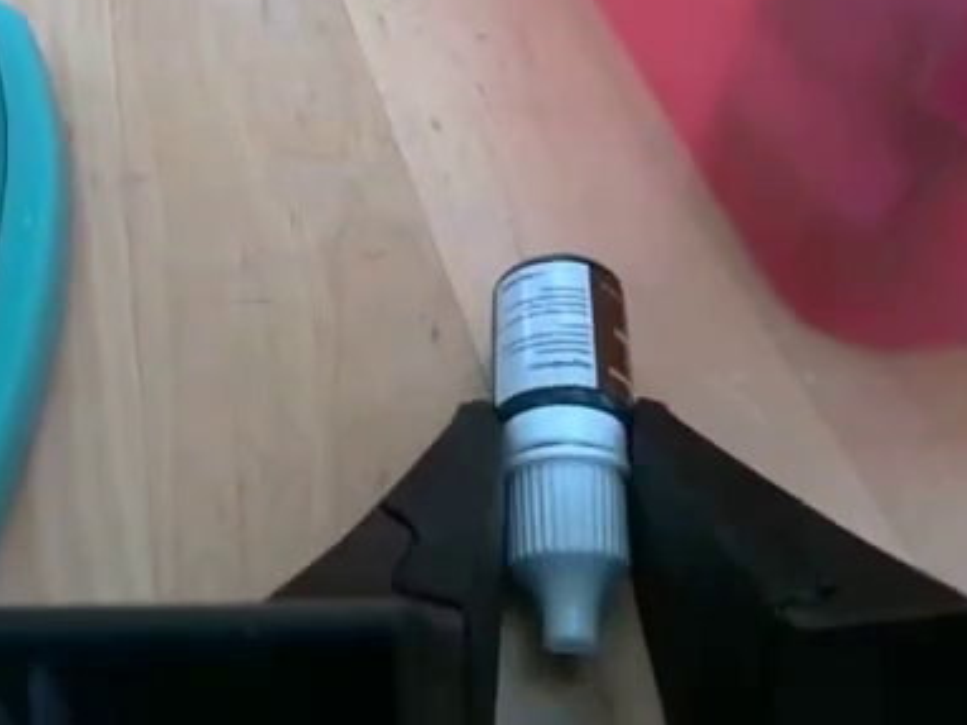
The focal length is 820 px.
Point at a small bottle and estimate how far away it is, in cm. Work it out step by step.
Position in the image: (564, 392)
Opposite edges: (556, 256), (578, 654)
Apparent size = sqrt((578 - 556)^2 + (654 - 256)^2) = 399 px
Actual size: about 4.7 cm
Depth = focal length * actual size / apparent size = 820 * 4.7 / 399 = 9.7 cm
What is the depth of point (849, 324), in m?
0.115
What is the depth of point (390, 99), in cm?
12.6
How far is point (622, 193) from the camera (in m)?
0.124
